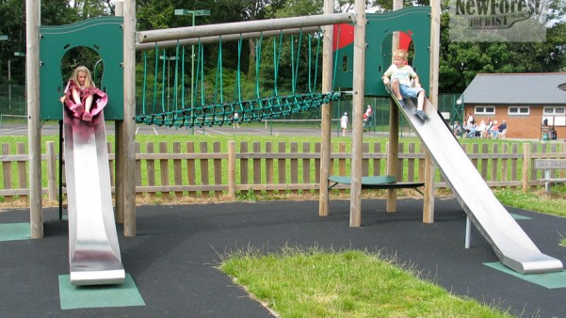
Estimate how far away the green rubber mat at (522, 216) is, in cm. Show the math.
Edges: (509, 214), (532, 218)
True span ≈ 35.6 cm
Span in pixels = √((532 − 509)² + (218 − 214)²) = 23 px
Focal length ≈ 640 px
Depth = focal length × true span ÷ span in pixels = 640 × 35.6 ÷ 23 = 990.6 cm
